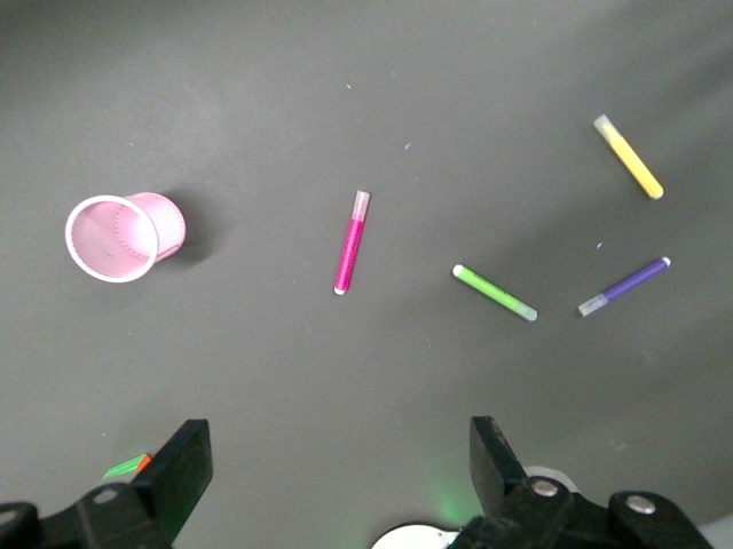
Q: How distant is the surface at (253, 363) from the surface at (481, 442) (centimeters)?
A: 50.9 centimeters
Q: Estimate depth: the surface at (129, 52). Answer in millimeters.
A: 494 millimeters
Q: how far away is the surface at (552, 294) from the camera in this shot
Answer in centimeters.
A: 60.3 centimeters
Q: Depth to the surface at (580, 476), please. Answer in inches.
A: 26.9 inches
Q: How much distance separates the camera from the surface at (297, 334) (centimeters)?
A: 59.3 centimeters
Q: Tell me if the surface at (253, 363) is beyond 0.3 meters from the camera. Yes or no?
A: yes
